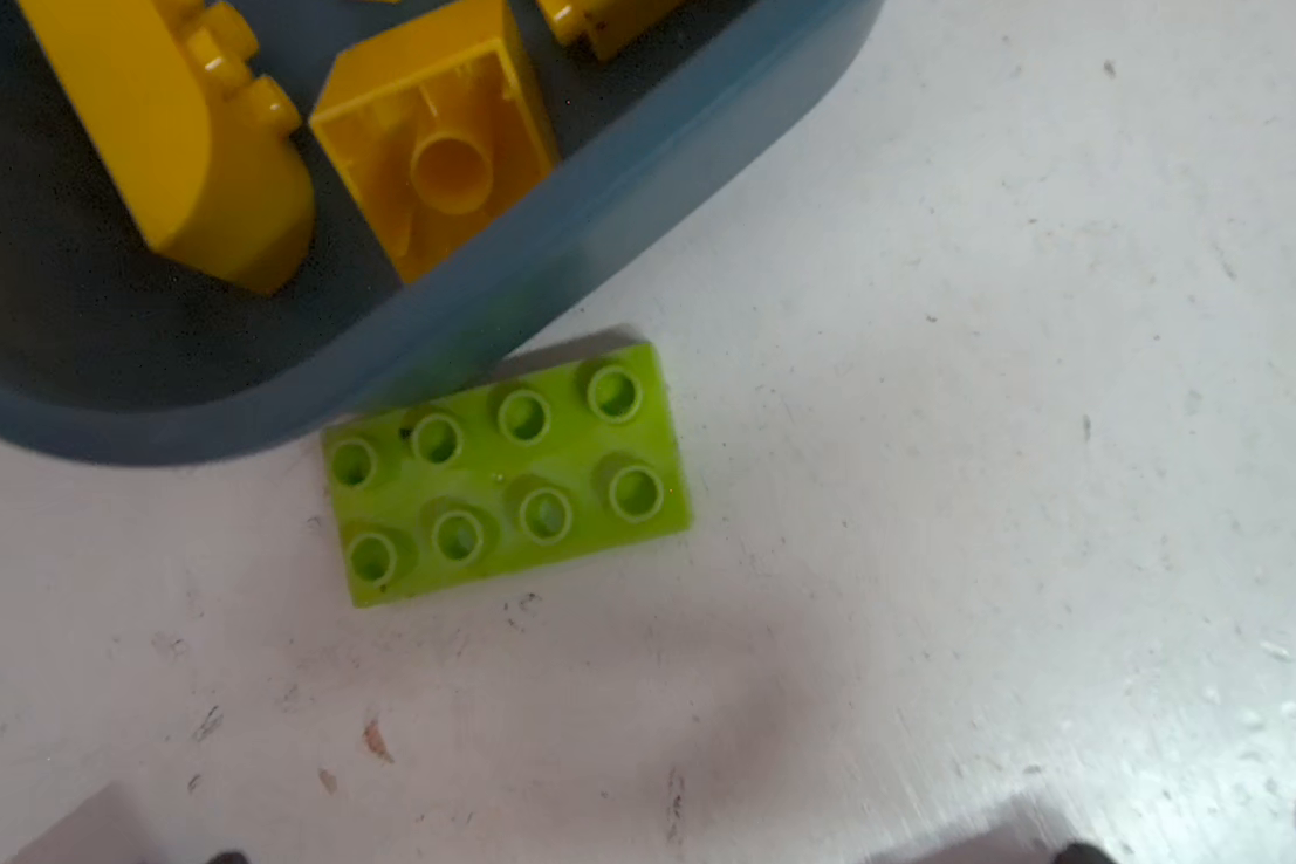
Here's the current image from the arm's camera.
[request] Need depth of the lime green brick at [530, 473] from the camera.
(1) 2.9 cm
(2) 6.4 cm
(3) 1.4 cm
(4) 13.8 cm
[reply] 4
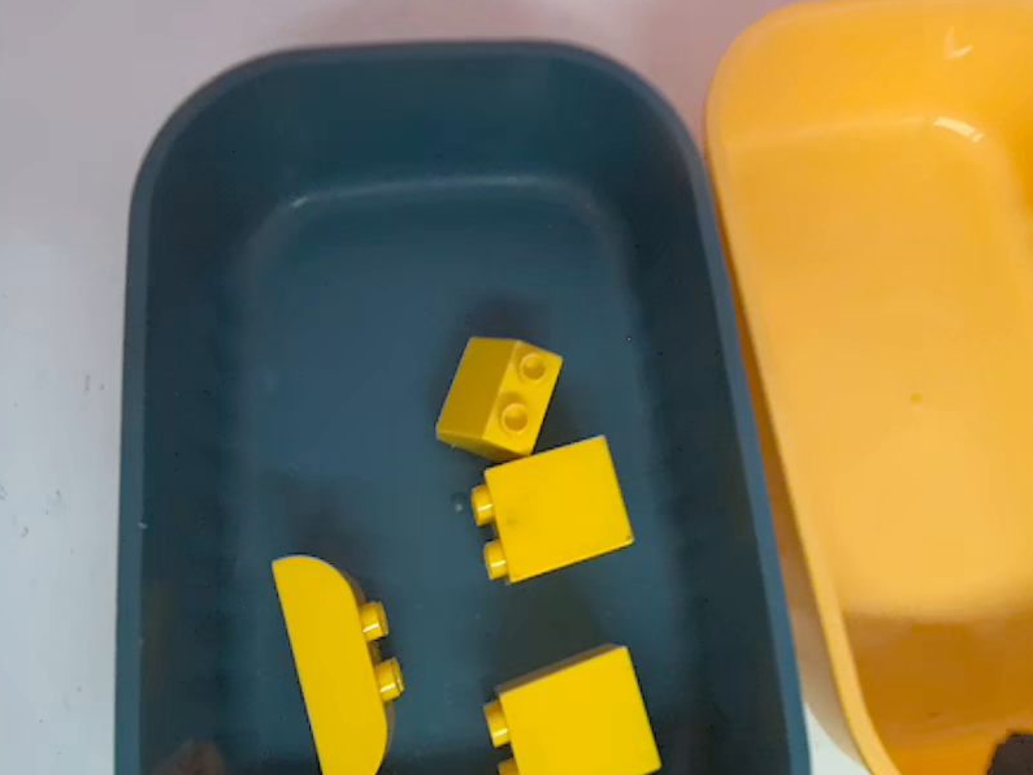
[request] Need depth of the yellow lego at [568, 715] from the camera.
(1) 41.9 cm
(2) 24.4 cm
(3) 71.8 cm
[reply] 2
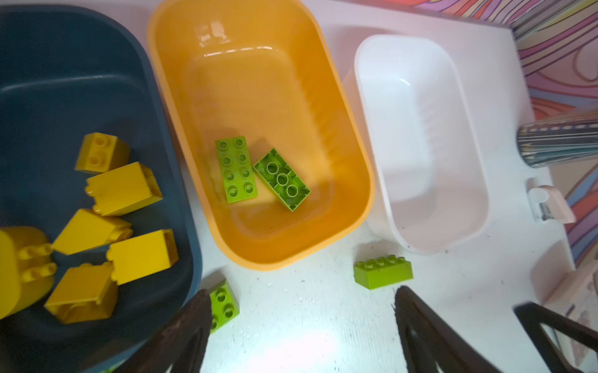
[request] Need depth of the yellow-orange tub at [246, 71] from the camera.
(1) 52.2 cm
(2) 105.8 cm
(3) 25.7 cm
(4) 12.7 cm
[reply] 3
